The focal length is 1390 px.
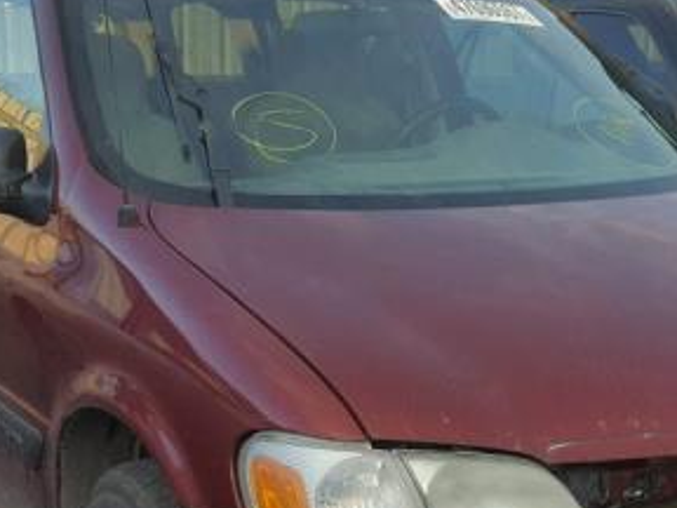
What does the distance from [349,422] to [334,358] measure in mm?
137

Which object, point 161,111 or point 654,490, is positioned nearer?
point 654,490

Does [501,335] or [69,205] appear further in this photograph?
[69,205]

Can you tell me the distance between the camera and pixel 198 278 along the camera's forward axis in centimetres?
256

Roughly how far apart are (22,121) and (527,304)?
1399 millimetres

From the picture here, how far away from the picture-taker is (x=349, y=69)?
11.2 feet

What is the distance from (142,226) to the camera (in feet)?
9.06

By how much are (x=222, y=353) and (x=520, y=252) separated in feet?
2.19

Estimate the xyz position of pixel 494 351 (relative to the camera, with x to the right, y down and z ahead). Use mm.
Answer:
(267, 166, 2353)

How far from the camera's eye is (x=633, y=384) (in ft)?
7.58

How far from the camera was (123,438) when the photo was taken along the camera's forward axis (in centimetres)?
286

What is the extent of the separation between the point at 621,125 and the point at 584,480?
1543 millimetres

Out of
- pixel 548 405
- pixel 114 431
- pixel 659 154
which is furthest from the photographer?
pixel 659 154

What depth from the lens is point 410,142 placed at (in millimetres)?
3279

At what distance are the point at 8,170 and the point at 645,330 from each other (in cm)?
143

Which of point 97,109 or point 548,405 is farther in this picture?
point 97,109

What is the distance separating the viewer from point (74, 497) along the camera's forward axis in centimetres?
298

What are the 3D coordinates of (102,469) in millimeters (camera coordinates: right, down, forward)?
(-504, 459, 2940)

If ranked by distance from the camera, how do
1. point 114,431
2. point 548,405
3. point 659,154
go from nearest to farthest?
point 548,405 < point 114,431 < point 659,154

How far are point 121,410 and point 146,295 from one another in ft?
0.74

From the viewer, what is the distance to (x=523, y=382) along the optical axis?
7.51 feet

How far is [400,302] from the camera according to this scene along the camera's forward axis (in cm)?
247

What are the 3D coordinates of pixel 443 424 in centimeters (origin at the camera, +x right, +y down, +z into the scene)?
(17, 27, 221)
